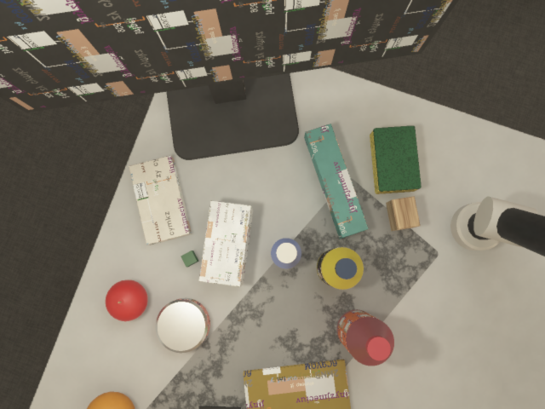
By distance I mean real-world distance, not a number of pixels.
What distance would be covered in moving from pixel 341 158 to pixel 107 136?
0.970m

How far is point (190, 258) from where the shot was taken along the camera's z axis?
0.796m

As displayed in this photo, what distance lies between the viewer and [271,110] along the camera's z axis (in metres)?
0.836

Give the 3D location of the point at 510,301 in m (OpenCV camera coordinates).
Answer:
(0.400, 0.162, 0.804)

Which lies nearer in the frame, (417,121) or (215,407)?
(215,407)

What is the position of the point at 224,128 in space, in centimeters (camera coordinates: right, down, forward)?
(-8.4, -13.2, 83.2)

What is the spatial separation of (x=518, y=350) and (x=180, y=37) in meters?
0.715

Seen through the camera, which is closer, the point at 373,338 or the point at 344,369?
the point at 373,338

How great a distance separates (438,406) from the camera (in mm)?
785

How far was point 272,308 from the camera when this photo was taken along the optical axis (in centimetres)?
80.4

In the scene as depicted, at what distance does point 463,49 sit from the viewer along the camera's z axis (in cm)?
153.9

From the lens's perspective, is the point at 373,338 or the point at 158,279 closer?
the point at 373,338

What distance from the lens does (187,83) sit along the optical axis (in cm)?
70.2

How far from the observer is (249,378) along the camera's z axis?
0.779 m

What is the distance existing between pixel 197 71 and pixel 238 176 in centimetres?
22.0

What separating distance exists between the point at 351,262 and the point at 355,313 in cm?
11.8

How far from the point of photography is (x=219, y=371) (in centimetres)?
79.2
